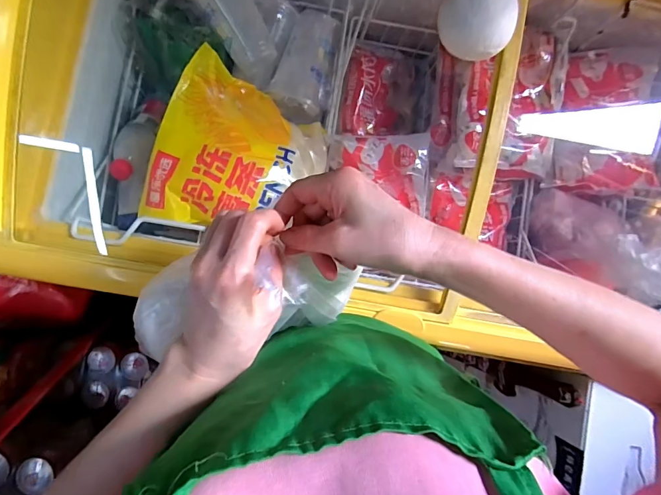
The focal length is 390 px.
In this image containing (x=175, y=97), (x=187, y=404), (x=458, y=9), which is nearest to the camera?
(x=187, y=404)

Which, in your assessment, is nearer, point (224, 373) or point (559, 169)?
point (224, 373)

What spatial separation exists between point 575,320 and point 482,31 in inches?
12.24

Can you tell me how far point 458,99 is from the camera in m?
0.656

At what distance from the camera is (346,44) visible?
26.62 inches

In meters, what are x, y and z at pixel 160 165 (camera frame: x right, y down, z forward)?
(-0.242, -0.116, 0.527)

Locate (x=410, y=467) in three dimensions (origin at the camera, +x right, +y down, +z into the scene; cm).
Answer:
(3.6, 10.1, 18.5)

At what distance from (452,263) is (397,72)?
62.0 cm

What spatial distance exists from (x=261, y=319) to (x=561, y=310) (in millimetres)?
203

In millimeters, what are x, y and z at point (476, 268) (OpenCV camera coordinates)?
(96, 13, 269)

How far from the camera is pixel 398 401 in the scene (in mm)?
213

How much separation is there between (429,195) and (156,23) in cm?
53.9

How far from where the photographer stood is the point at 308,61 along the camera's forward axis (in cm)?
61.5

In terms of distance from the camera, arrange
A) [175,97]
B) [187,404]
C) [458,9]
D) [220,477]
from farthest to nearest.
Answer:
[175,97] → [458,9] → [187,404] → [220,477]

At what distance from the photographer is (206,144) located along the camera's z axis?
0.541 meters

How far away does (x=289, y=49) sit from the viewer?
0.623 meters

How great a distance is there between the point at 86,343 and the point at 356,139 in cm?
63.1

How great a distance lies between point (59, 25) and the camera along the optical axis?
461mm

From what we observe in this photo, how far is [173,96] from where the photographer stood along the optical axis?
542mm

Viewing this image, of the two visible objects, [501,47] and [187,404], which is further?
[501,47]

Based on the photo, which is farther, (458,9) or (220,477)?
(458,9)

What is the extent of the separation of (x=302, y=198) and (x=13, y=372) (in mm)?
635

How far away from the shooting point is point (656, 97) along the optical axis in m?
1.401
